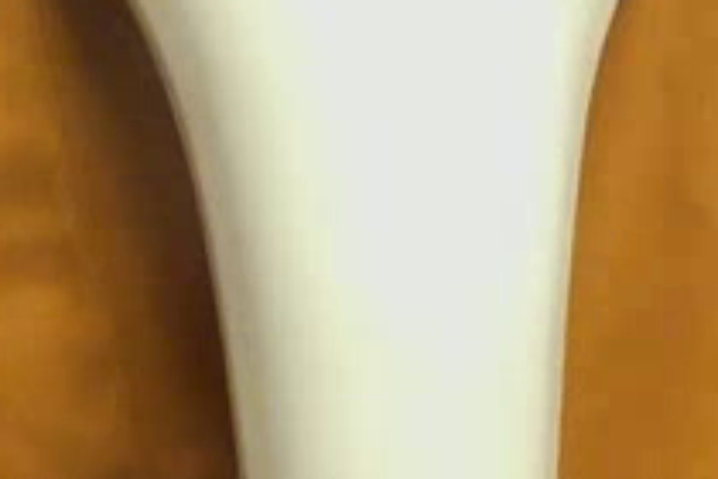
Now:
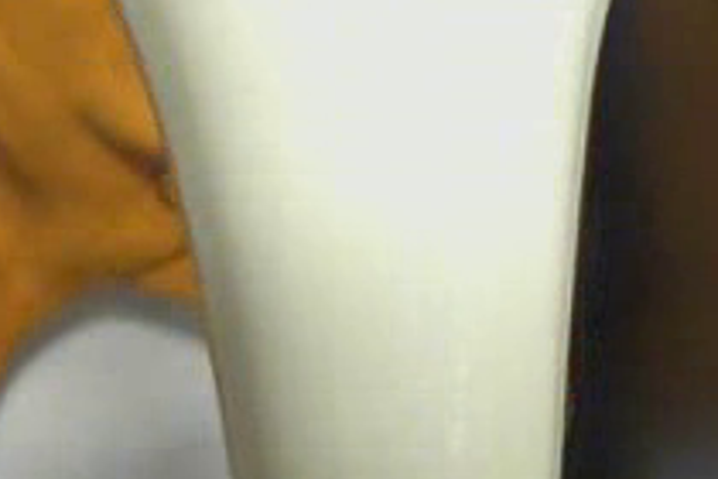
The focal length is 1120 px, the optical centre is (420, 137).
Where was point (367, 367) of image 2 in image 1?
moved
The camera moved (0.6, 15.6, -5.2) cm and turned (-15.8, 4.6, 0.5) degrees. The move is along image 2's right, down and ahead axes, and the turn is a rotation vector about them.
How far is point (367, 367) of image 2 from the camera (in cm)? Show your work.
Same point in image 1: it moved, so can't triangulate
Estimated depth: about 10.5 cm
